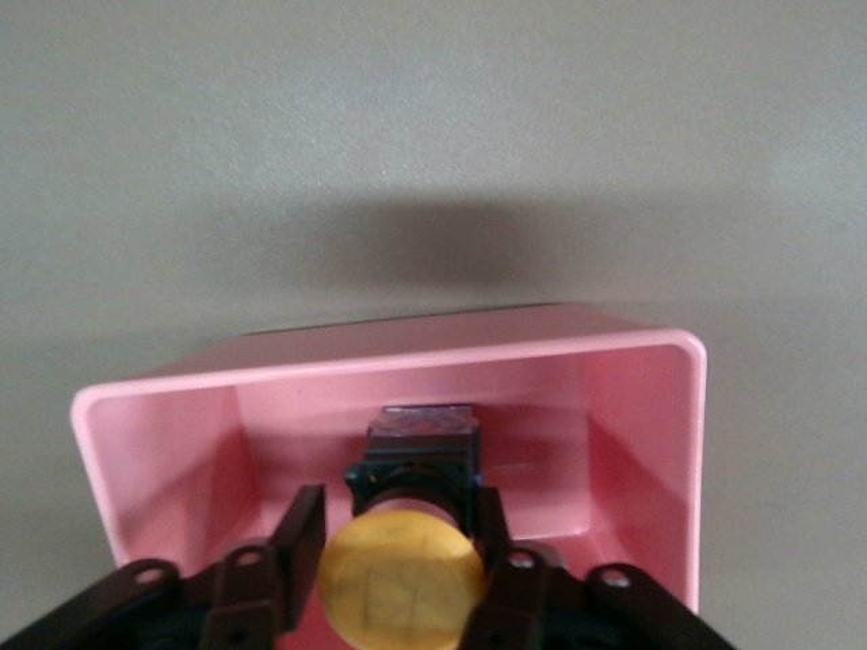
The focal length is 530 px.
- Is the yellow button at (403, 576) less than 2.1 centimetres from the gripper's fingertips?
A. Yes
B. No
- B
